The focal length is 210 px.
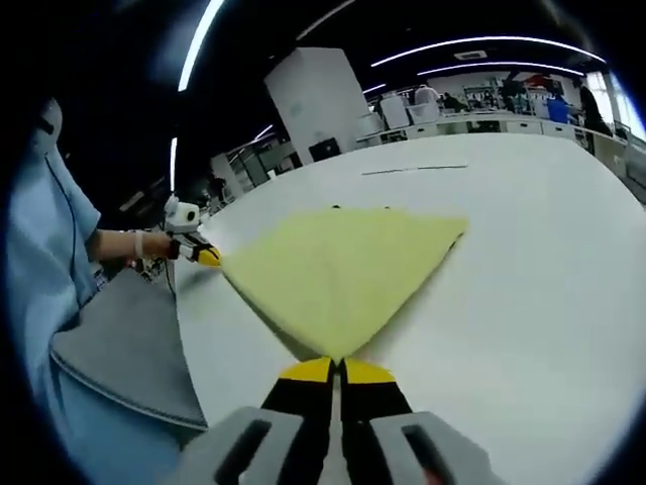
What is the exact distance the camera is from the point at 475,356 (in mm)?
99

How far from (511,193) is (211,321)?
45.4cm

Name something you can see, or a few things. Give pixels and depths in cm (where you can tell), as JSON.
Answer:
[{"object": "grey fabric panel", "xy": [126, 344]}, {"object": "garment", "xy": [338, 271], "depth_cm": 20.6}, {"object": "table", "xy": [525, 263]}]

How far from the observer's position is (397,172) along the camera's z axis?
0.481 meters

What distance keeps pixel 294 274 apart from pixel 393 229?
123mm

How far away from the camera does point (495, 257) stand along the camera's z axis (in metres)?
0.153

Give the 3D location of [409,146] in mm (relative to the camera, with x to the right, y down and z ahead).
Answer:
(318, -473, 762)

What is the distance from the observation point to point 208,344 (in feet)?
0.669

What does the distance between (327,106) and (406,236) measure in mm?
3087

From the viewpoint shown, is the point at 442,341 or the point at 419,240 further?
the point at 419,240

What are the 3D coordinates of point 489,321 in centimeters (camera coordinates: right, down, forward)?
(10.5, 4.2, 11.2)

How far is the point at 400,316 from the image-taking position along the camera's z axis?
0.487 ft

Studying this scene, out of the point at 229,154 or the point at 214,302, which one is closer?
the point at 214,302

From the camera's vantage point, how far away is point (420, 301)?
0.502 ft

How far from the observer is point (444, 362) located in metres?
0.107

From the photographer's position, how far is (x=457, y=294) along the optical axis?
143 millimetres

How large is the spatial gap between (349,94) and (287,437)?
3.646 m

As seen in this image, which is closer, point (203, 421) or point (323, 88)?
point (203, 421)
